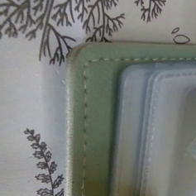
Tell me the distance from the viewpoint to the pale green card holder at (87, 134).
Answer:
79 mm
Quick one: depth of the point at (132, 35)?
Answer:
82 mm
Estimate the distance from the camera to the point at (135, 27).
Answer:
81 mm
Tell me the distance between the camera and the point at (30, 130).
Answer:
75 mm
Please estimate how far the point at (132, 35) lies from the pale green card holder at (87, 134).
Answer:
27 mm
